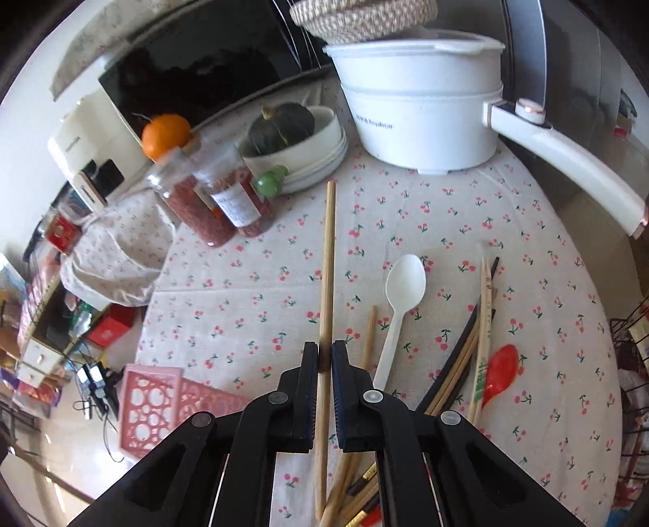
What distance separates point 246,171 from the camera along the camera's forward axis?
0.260 metres

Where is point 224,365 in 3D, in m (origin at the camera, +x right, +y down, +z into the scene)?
(-0.107, 0.085, 0.237)

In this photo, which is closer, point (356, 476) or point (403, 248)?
point (356, 476)

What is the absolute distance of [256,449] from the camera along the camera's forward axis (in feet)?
0.180

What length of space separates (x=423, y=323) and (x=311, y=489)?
0.560 ft

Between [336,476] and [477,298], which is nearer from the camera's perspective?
[336,476]

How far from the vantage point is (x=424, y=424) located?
0.226 feet

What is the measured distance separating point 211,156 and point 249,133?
0.097m

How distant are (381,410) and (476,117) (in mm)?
294

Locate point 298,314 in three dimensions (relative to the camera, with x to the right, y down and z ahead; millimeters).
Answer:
(-27, 28, 243)

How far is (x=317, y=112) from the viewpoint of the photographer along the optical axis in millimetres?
308

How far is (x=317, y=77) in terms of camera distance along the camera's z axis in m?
0.399

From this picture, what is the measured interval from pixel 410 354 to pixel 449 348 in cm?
3.4

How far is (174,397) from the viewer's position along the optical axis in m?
0.120

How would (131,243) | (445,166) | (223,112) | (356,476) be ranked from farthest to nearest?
1. (131,243)
2. (223,112)
3. (445,166)
4. (356,476)

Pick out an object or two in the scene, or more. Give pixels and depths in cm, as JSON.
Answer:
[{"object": "red spoon", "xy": [501, 372], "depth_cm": 15.2}, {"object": "pink basket", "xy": [162, 397], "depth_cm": 15.0}, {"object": "white spoon", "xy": [400, 300], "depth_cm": 21.8}]

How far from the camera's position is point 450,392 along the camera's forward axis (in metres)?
0.162

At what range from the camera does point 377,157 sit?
310mm
